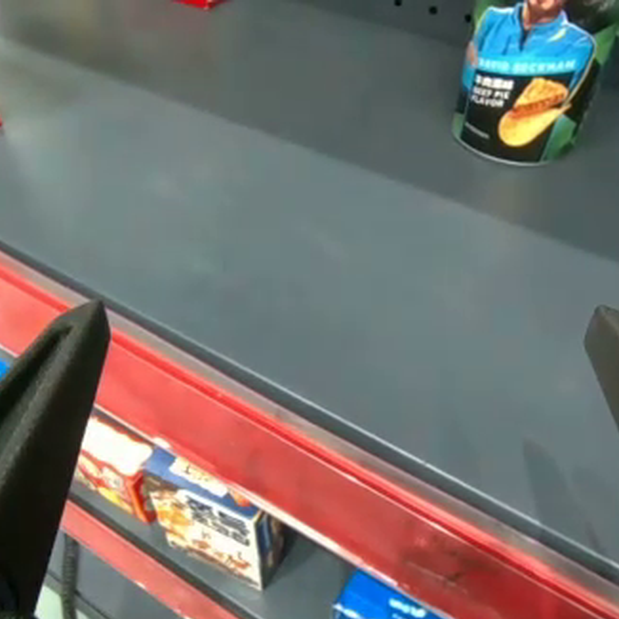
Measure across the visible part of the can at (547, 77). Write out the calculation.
True size ≈ 6.4 cm
Opposite edges: (466, 62), (595, 86)
Size in the image = √((595 - 466)² + (86 - 62)²) = 131 px
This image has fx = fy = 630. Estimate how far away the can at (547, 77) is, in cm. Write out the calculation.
Distance from the camera = focal length · true size / size in the image = 630 · 6.4 / 131 = 30.8 cm
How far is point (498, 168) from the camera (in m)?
0.34
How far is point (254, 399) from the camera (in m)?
0.25
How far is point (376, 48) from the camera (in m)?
0.40
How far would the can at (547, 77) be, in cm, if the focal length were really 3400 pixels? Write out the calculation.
Distance from the camera = focal length · true size / size in the image = 3400 · 6.4 / 131 = 166.1 cm
